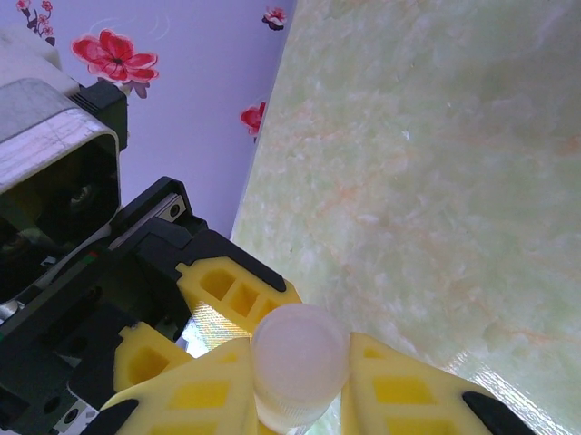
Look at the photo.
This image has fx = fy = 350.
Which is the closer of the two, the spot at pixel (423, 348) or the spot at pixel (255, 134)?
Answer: spot at pixel (423, 348)
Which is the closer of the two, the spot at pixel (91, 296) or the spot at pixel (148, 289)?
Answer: spot at pixel (91, 296)
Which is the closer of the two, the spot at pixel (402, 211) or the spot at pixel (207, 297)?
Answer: spot at pixel (207, 297)
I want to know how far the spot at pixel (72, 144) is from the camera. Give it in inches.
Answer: 3.0
